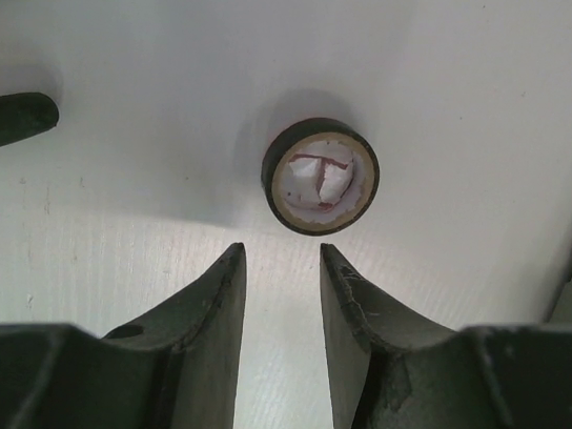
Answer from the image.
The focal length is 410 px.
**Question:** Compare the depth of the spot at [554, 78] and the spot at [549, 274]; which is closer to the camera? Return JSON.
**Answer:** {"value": "spot at [554, 78]"}

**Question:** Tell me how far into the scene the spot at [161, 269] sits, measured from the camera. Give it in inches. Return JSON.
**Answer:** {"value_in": 6.4}

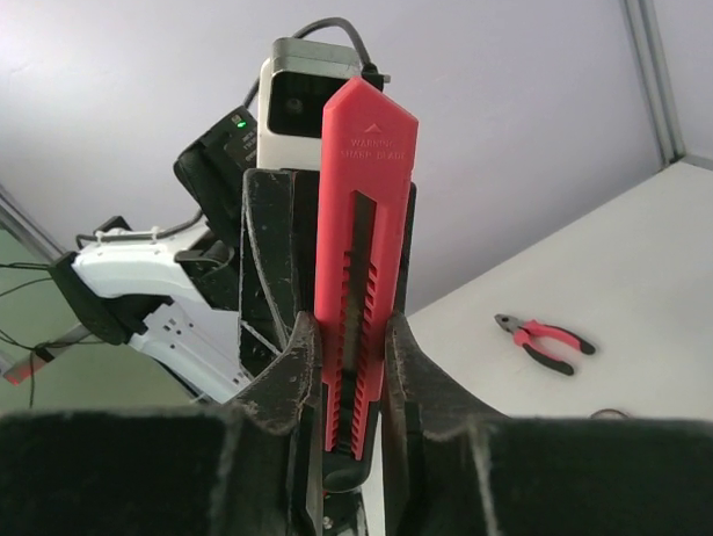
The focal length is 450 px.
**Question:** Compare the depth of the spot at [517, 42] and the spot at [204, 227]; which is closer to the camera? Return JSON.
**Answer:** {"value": "spot at [204, 227]"}

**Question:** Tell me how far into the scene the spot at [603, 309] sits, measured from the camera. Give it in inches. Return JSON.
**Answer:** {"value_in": 24.3}

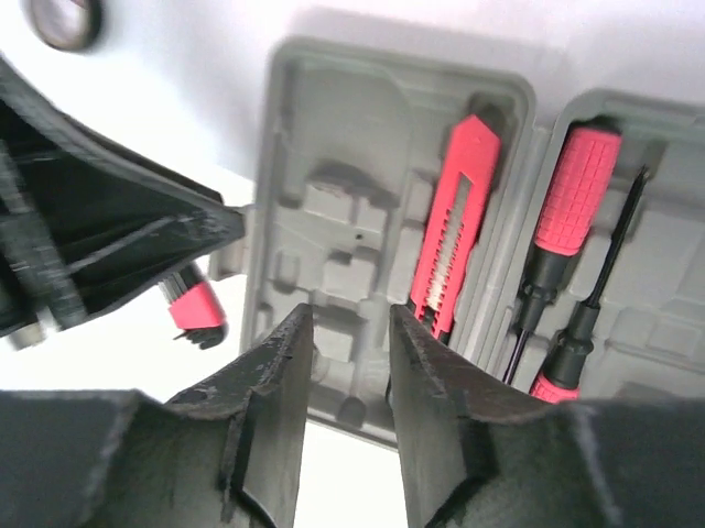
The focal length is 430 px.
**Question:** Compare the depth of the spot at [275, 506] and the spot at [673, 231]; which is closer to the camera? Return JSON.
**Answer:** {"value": "spot at [275, 506]"}

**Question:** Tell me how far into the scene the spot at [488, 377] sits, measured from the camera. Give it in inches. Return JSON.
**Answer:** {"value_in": 3.4}

